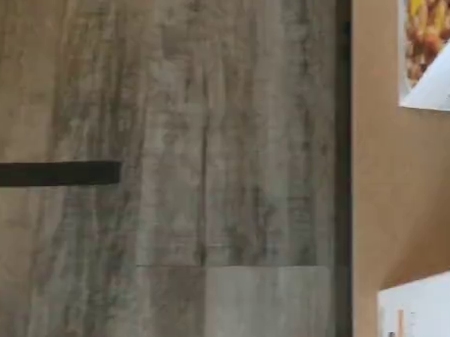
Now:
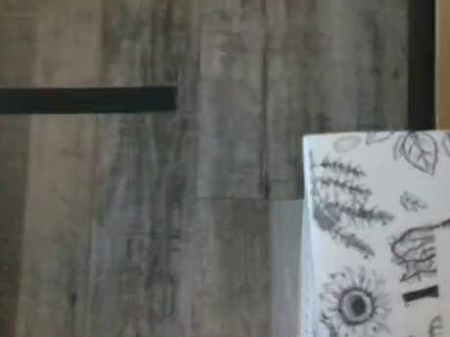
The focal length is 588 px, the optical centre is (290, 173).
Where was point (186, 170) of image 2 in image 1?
[126, 239]
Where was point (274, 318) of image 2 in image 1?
out of view
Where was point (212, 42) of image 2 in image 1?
[156, 121]
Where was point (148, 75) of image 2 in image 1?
[94, 151]
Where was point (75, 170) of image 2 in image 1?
[19, 240]
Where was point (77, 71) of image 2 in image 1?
[28, 146]
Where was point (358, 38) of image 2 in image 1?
[290, 118]
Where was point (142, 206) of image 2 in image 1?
[82, 274]
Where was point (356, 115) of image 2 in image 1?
[287, 187]
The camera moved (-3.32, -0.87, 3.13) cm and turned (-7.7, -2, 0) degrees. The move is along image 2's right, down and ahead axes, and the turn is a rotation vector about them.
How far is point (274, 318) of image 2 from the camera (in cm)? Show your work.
In image 1: out of view, so can't triangulate
Depth by eye: about 40.8 cm
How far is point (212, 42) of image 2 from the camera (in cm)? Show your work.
In image 1: (156, 121)
Lens distortion: small
With the camera's turn undone = (156, 121) rotated by (7.7, 2, 0) degrees = (175, 41)
Parallax in x = 175 - 212 = -37 px
Pixels from centre = 175 - 290 = -115 px
Depth = (focal length * move right - pixels from centre * move ahead) / parallax = (588 * (-3.32) - (-115) * 3.13) / (-37) = (-1952.16 - (-359.95)) / (-37) = -1592.21 / (-37) = 43.0 cm
